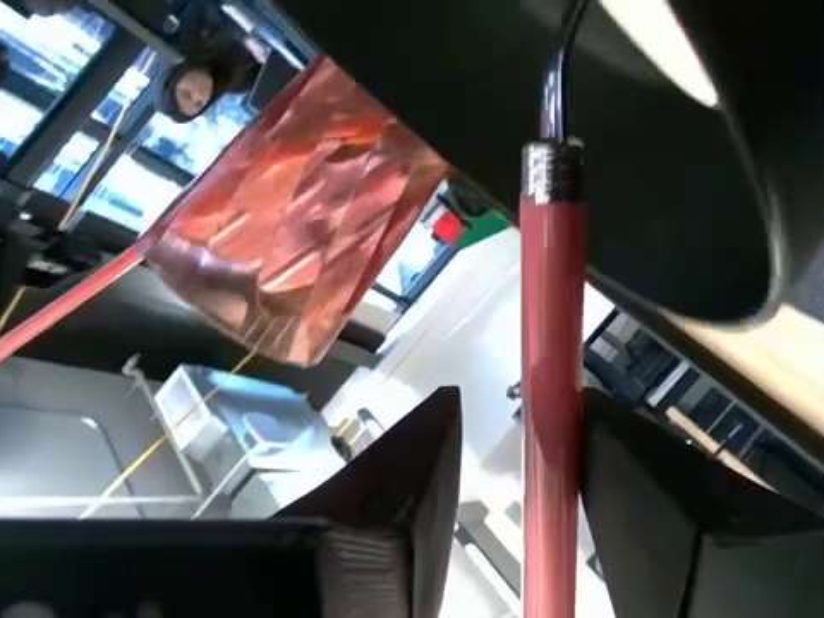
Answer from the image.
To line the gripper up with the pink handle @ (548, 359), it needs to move 0.3 centimeters right.
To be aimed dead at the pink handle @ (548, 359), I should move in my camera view up.
